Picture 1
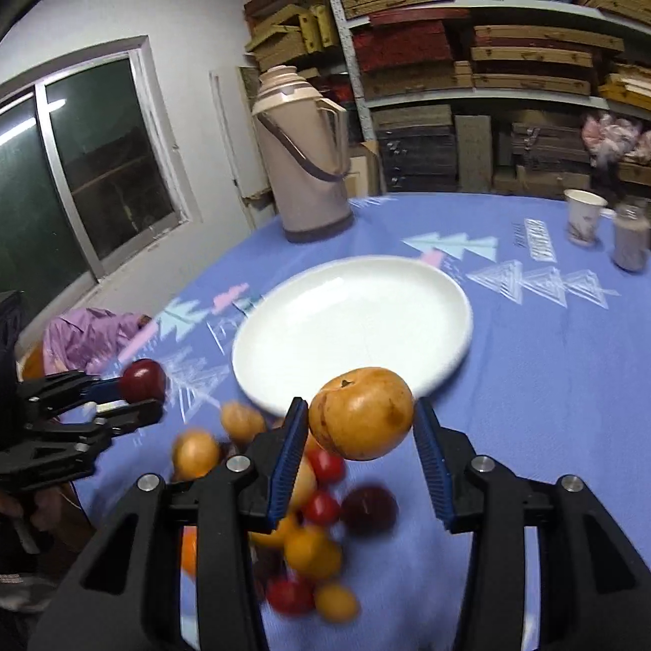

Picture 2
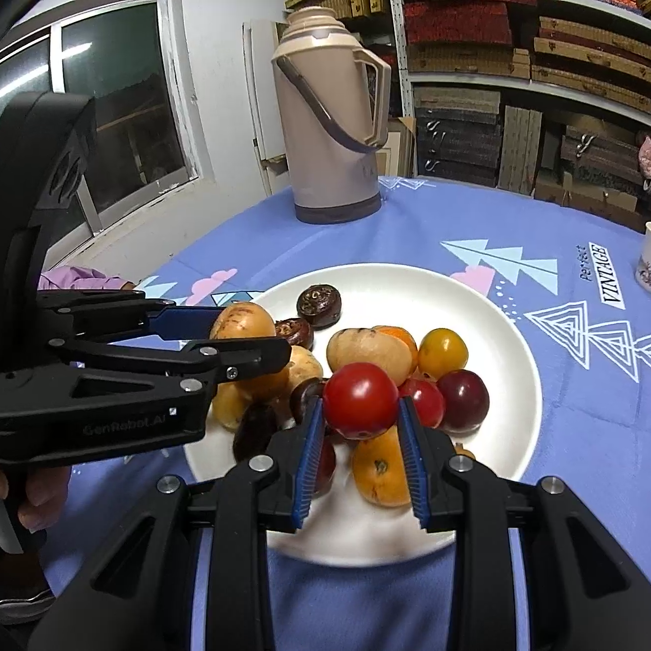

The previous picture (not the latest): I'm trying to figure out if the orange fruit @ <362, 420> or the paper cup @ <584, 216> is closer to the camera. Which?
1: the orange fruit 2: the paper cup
1
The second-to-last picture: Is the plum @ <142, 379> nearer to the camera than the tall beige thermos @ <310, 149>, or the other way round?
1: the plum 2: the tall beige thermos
1
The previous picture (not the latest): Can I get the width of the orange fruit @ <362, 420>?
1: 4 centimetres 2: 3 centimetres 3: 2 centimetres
1
